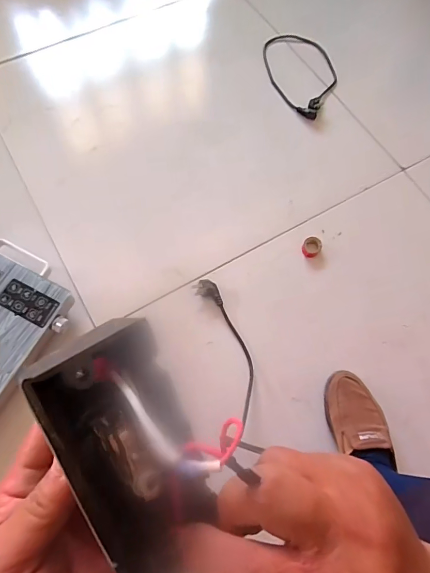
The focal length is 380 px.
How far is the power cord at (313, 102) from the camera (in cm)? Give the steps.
Opposite edges: (270, 37), (323, 105)
Real size ≈ 22.5 cm
Size in the image = sqrt((323 - 270)^2 + (105 - 37)^2) = 86 px
Distance from the camera = focal length * real size / size in the image = 380 * 22.5 / 86 = 99.4 cm
